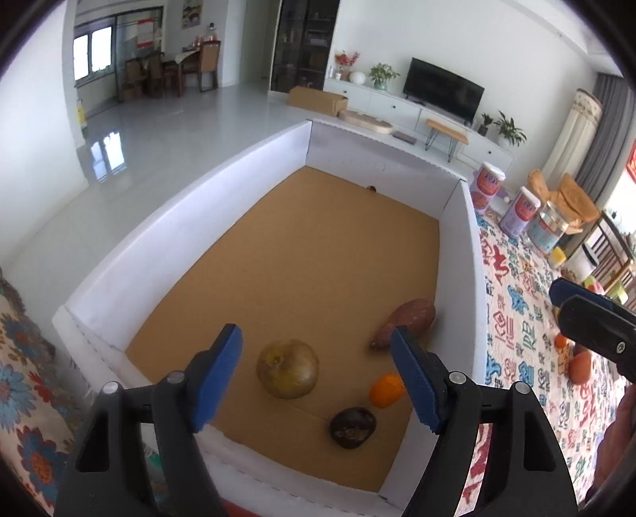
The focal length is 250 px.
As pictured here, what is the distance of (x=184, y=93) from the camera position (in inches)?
109.34

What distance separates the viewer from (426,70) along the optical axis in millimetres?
1869

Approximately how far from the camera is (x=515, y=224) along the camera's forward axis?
0.431 metres

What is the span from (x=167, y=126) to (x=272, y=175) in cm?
242.4

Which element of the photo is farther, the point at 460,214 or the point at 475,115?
the point at 475,115

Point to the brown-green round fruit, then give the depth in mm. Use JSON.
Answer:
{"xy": [287, 374], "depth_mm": 166}

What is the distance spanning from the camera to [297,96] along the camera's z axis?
93.78 inches

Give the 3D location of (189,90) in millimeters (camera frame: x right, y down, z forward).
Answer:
(-2068, -2854, 2932)

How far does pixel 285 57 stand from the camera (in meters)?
2.326

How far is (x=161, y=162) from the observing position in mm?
1421

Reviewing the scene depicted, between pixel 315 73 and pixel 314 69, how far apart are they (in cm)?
5.7

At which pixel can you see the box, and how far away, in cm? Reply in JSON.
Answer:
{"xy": [463, 254], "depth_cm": 25.1}

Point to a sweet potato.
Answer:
[404,322]

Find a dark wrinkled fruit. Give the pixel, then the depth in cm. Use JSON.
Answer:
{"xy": [353, 426], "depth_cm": 16.7}

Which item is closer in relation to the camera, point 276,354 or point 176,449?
point 176,449

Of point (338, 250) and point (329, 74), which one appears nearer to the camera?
point (338, 250)

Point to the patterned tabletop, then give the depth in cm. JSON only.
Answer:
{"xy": [513, 318], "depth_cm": 30.2}

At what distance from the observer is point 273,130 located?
193.2 cm

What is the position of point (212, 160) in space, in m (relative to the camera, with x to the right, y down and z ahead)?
(-0.709, -0.718, 1.501)

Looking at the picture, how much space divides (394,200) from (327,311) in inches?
10.74

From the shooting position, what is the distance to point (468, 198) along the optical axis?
309mm

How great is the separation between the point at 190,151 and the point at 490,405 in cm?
201.9
